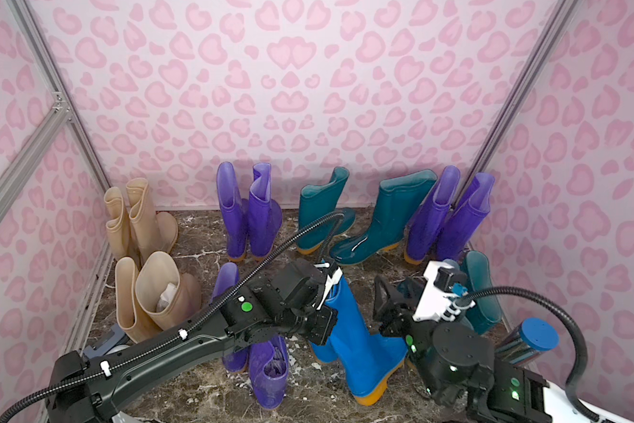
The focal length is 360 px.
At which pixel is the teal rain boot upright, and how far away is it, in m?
(401, 196), 0.912 m
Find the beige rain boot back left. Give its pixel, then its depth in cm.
(113, 197), 90.1 cm
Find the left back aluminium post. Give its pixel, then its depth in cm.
(92, 183), 113.4 cm
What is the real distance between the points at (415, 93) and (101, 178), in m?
0.967
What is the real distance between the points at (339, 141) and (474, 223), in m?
0.439
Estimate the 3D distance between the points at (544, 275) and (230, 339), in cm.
86.5
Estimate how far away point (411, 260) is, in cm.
107.4
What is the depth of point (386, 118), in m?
1.029
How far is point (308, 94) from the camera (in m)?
0.975
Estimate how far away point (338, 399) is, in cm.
83.6
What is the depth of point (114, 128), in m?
1.037
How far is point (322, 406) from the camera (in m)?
0.826
